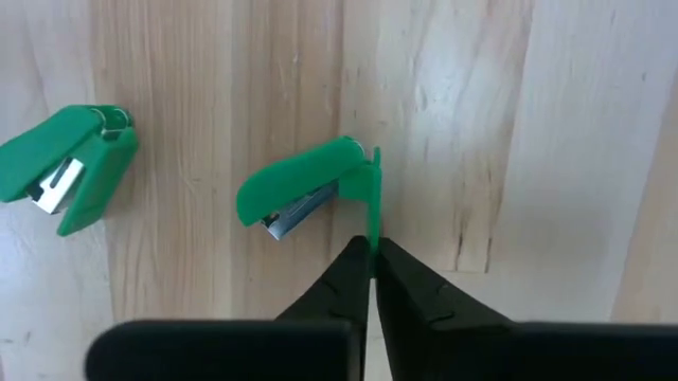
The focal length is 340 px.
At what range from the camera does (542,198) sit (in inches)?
4.28

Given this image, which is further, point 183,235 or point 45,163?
point 183,235

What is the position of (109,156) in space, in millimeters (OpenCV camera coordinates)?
(-67, -11, 99)

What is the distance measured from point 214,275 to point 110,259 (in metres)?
0.037

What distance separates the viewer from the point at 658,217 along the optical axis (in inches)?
4.27

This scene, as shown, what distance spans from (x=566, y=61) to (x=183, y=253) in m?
0.135

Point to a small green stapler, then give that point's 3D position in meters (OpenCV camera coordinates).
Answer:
[302, 189], at (-0.011, -0.001, 0.100)

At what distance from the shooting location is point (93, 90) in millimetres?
107

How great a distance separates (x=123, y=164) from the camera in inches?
4.20

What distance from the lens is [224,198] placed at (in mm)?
113

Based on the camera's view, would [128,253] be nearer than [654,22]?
No

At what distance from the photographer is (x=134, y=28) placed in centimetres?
10.3

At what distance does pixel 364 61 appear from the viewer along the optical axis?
0.103 meters

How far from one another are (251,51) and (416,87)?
5.1 centimetres

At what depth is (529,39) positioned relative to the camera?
99 millimetres

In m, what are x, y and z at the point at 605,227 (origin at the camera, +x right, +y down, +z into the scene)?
(0.085, 0.011, 0.110)

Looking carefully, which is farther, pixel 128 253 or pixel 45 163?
pixel 128 253

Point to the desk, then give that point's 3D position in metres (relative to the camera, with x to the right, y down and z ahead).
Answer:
(531, 126), at (0.058, -0.020, 0.104)

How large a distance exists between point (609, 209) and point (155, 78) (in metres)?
0.149
